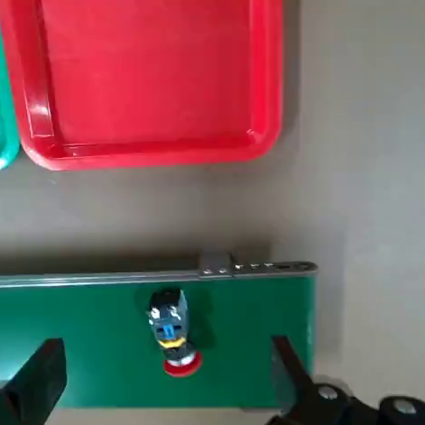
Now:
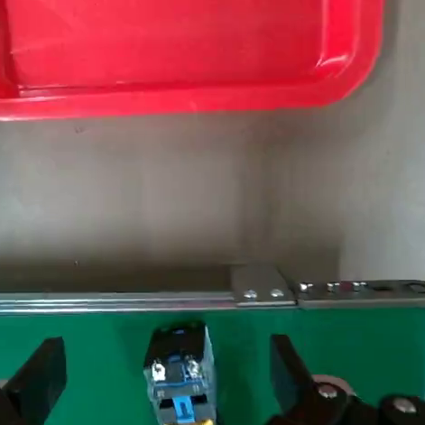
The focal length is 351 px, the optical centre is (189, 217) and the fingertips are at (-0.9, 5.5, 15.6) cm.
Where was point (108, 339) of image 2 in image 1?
[127, 299]
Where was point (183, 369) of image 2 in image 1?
[168, 311]
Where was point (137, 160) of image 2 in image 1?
[141, 191]
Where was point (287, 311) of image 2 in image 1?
[227, 281]
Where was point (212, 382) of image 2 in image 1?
[185, 319]
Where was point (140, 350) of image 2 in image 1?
[145, 303]
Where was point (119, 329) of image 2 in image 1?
[134, 293]
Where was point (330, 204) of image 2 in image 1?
[262, 215]
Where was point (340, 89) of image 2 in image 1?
[259, 152]
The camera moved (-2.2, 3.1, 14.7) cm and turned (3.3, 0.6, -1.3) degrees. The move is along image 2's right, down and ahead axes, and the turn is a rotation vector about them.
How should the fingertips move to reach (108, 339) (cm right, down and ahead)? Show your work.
Same point in image 1: (127, 299)
Lens distortion: small
Corrected for the turn = (127, 299) rotated by (-3.3, -0.6, 1.3) degrees = (120, 319)
Disparity in y = 319 - 339 = -20 px
Pixels from centre = 319 - 217 = 102 px
Depth = (focal length * move down - pixels from centre * move ahead) / disparity = (351 * 3.1 - 102 * 14.7) / (-20) = (1088.1 - 1499.4) / (-20) = -411.3 / (-20) = 20.6 cm
Right of the camera = (x - centre x) * depth / focal length = (108 - 189) * 20.6 / 351 = -4.8 cm
Down from the camera = (y - centre y) * depth / focal length = (339 - 217) * 20.6 / 351 = 7.2 cm
From the fingertips = (right, down, depth) - fingertips = (-4.8, 7.2, 20.6) - (-0.9, 5.5, 15.6) = (-3.9, 1.7, 5.0) cm
Would closing now pinch that exact spot? no
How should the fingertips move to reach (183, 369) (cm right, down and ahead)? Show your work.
Same point in image 1: (168, 311)
Lens distortion: small
Corrected for the turn = (168, 311) rotated by (-3.3, -0.6, 1.3) degrees = (162, 333)
Disparity in y = 333 - 369 = -36 px
Pixels from centre = 333 - 217 = 116 px
Depth = (focal length * move down - pixels from centre * move ahead) / disparity = (351 * 3.1 - 116 * 14.7) / (-36) = (1088.1 - 1705.2) / (-36) = -617.1 / (-36) = 17.1 cm
Right of the camera = (x - centre x) * depth / focal length = (183 - 189) * 17.1 / 351 = -0.3 cm
Down from the camera = (y - centre y) * depth / focal length = (369 - 217) * 17.1 / 351 = 7.4 cm
From the fingertips = (right, down, depth) - fingertips = (-0.3, 7.4, 17.1) - (-0.9, 5.5, 15.6) = (0.6, 1.9, 1.5) cm
Would closing now pinch that exact spot? no
